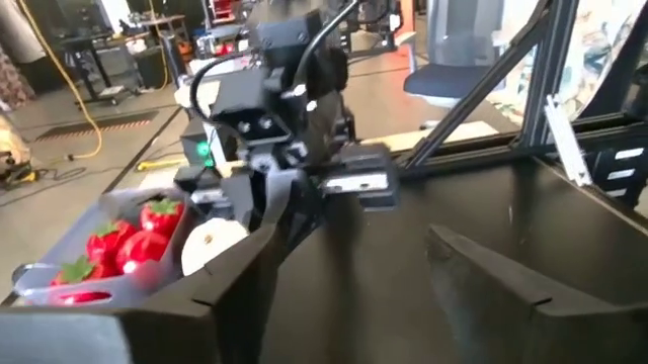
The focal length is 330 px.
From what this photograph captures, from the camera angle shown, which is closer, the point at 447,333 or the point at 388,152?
the point at 388,152

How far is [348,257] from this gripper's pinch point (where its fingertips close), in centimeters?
32.6

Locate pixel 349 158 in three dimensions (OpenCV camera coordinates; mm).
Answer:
(16, -18, 227)

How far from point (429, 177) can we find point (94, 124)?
15.237ft

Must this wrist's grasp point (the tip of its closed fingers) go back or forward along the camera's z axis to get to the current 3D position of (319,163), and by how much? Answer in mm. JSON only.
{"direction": "forward", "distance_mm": 137}

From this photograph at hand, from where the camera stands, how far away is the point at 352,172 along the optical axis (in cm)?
23.9

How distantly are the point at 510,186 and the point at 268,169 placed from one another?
1.390 ft

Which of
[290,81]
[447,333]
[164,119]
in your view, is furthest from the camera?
[164,119]

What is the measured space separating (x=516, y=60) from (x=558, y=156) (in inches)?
7.48

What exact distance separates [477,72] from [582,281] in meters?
2.177

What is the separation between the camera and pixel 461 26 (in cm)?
235.8

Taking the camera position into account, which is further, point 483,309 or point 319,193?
point 319,193

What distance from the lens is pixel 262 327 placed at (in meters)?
0.086

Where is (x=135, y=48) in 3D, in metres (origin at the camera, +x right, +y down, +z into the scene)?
(-2.733, -1.959, 4.650)

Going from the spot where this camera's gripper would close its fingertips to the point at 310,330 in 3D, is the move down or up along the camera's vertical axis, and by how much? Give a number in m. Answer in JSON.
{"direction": "down", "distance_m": 0.133}

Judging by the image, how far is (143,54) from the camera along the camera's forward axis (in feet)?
15.495

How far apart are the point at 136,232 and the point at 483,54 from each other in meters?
2.483

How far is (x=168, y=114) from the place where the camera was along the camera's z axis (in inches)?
158.27

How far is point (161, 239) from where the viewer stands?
0.420 metres

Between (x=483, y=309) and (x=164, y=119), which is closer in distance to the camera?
(x=483, y=309)

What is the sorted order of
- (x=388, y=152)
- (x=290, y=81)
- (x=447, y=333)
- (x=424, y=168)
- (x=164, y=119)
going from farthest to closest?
(x=164, y=119) → (x=424, y=168) → (x=447, y=333) → (x=290, y=81) → (x=388, y=152)

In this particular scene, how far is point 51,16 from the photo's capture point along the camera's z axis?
4.102 metres

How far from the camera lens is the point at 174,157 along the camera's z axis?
2926mm

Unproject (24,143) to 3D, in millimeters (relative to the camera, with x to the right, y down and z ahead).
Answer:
(-3316, -458, 3571)

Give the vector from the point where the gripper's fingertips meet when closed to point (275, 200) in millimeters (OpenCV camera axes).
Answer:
(-45, -8, 120)

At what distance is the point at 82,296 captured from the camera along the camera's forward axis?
343 millimetres

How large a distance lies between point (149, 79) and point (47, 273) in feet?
17.604
